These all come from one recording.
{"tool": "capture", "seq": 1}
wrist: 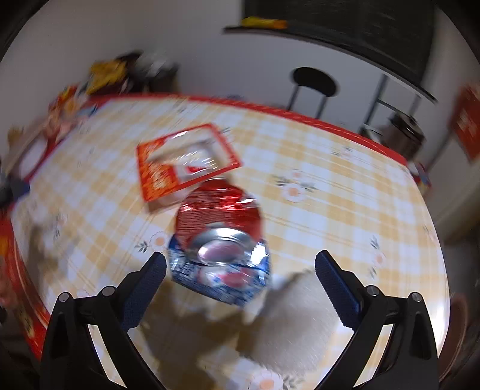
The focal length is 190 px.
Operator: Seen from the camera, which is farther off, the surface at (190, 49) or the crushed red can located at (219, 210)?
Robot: surface at (190, 49)
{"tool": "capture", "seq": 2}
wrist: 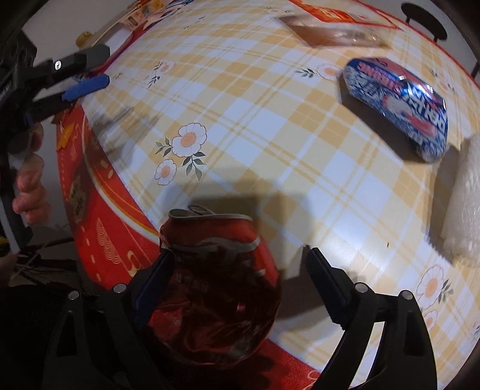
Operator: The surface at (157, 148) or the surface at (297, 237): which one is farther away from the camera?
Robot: surface at (157, 148)
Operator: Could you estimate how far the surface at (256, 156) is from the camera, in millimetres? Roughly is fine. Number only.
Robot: 146
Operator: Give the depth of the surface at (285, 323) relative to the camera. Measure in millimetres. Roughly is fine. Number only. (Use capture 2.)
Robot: 112
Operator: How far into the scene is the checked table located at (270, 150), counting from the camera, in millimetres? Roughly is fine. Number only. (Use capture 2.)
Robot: 143
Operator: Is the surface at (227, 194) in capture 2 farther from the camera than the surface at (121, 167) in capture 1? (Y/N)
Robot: N
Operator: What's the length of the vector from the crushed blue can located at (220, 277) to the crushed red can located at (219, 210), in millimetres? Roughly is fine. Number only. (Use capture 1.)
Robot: 76
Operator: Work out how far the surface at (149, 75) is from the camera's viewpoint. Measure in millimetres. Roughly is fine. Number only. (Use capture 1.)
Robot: 803
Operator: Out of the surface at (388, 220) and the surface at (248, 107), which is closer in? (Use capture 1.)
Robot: surface at (388, 220)
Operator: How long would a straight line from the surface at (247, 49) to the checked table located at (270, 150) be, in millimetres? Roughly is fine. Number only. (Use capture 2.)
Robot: 161
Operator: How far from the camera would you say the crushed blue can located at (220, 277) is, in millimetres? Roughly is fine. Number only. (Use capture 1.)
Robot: 185
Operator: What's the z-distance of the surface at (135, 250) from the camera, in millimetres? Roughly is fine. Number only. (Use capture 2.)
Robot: 164
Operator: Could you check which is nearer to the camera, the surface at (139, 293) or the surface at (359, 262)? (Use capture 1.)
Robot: surface at (139, 293)
